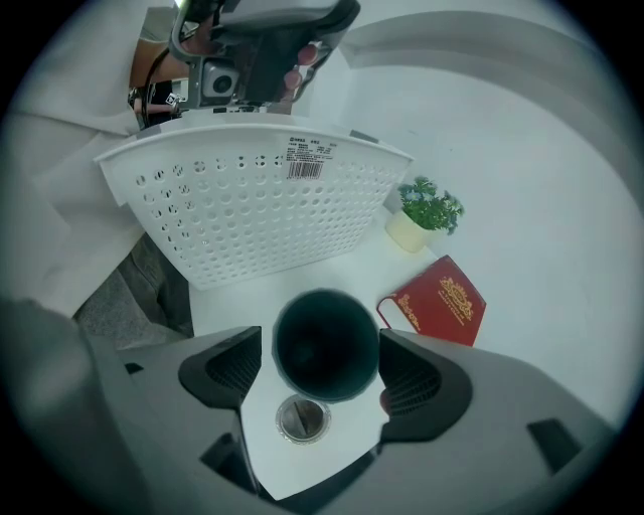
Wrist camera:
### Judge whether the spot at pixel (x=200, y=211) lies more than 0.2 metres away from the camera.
no

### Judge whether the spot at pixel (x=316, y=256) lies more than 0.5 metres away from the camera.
no

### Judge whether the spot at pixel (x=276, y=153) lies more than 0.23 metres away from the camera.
no

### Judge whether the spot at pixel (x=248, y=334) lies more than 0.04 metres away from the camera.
yes

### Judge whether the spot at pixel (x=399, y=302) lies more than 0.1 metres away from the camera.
yes

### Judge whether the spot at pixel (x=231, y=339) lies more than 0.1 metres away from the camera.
no

